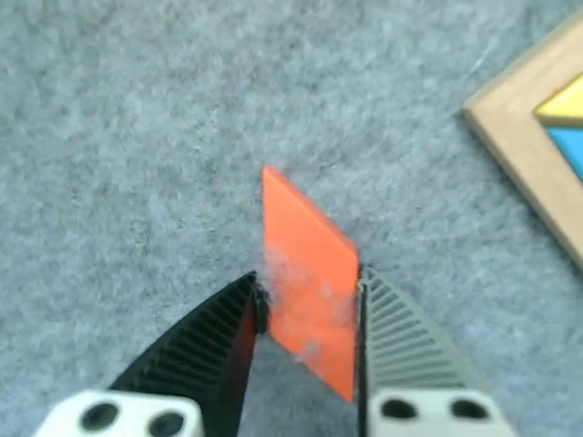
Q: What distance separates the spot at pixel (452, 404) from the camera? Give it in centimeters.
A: 7.3
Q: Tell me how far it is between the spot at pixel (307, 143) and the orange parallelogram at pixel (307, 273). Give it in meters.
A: 0.036
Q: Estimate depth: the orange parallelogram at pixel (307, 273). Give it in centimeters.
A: 11.6
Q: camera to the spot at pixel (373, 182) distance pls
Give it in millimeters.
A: 113
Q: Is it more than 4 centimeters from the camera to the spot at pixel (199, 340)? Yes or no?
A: Yes.
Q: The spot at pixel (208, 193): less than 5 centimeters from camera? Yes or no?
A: No.
